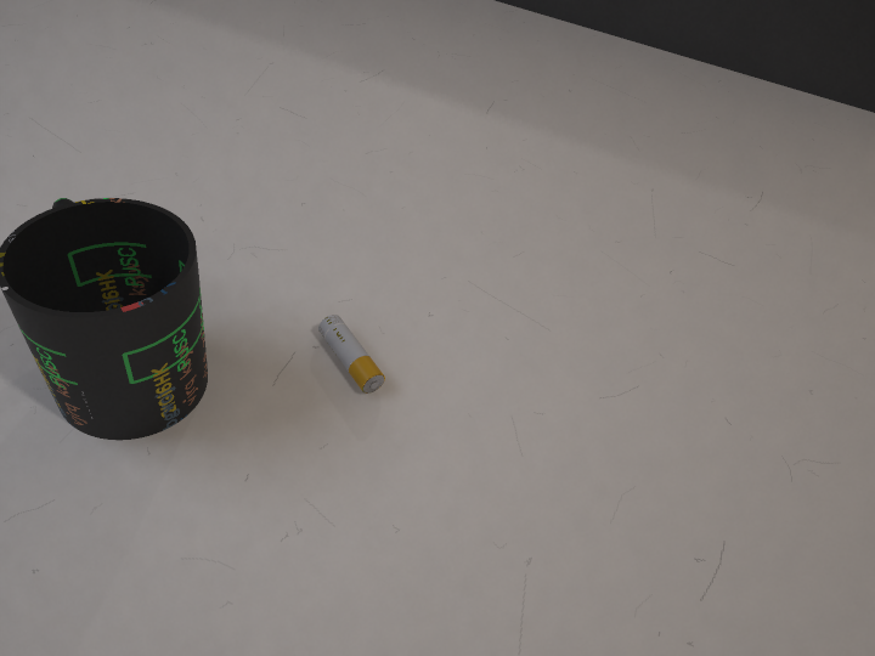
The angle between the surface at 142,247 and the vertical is 2 degrees.
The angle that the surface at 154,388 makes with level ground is 88 degrees.
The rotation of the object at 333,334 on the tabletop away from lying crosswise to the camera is 56 degrees.
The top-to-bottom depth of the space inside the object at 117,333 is 8cm.
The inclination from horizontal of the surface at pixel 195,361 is 88 degrees.
